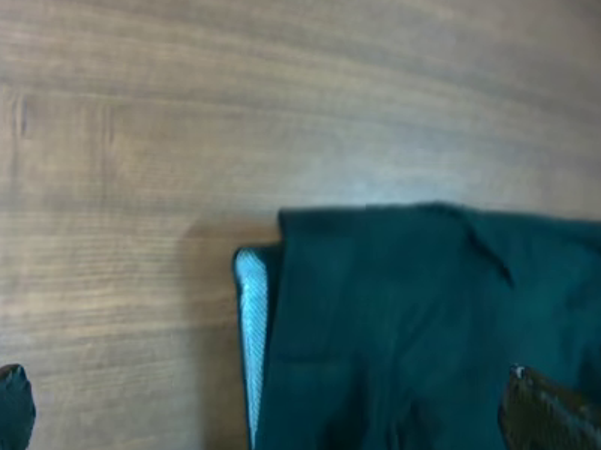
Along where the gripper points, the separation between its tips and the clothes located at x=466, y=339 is 151 mm.
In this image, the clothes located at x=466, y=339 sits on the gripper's right.
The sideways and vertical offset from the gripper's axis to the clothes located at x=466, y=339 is 114 mm to the right and 114 mm down.
